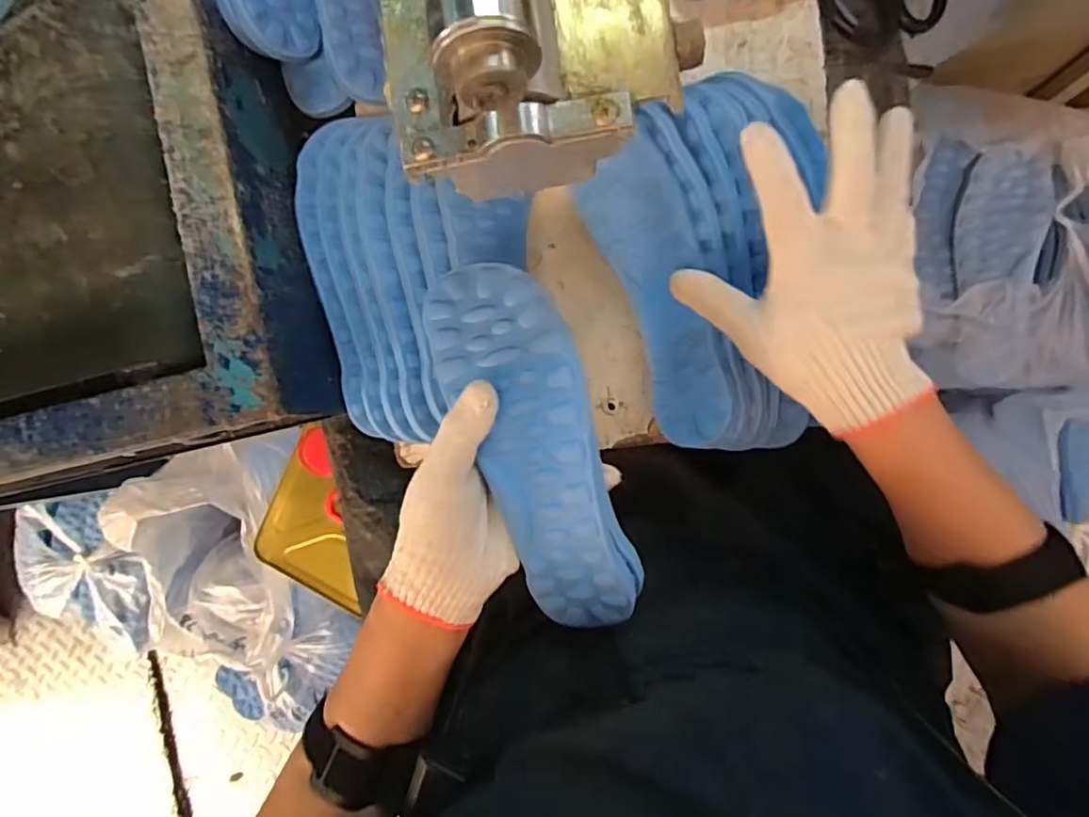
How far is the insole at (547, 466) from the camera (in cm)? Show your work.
Edge pixels: (468, 265), (604, 626)
Actual size: about 21.8 cm
Size in the image = sqrt((604 - 468)^2 + (626 - 265)^2) = 386 px
Focal length: about 600 px
Depth = focal length * actual size / size in the image = 600 * 21.8 / 386 = 33.9 cm
